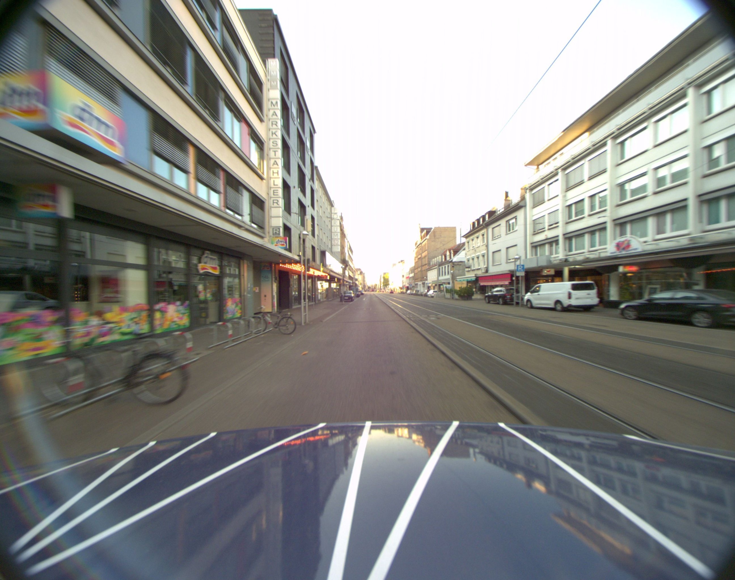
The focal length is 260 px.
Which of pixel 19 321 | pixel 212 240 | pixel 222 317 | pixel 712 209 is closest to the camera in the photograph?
pixel 19 321

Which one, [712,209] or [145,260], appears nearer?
[145,260]

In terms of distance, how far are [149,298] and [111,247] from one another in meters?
1.60

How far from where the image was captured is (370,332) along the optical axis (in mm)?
10112

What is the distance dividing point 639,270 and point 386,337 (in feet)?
56.5

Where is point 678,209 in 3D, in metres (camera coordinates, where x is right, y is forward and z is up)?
(17.14, 14.28, 4.58)

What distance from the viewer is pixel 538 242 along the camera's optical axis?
2567 centimetres

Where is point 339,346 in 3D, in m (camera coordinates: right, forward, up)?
(-0.88, 7.73, -1.62)

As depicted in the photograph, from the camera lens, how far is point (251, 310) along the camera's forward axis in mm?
14241

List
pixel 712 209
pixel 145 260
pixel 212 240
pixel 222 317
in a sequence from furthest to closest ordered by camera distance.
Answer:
pixel 712 209
pixel 222 317
pixel 212 240
pixel 145 260

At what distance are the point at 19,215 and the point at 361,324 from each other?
1034 centimetres

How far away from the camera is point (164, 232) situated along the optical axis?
785 centimetres

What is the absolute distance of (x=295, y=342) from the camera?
28.1 ft

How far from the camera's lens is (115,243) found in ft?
21.9

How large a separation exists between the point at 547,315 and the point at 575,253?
9734mm

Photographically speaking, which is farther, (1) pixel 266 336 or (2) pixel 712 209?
(2) pixel 712 209

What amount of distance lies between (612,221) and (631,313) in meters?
8.95

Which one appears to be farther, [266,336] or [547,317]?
[547,317]

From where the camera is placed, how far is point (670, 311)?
34.8 ft

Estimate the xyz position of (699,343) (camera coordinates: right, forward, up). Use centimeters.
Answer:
(957, 746, -146)

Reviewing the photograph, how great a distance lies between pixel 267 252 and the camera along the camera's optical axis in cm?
1248

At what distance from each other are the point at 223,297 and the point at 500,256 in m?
32.0

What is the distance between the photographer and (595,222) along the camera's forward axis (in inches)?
759
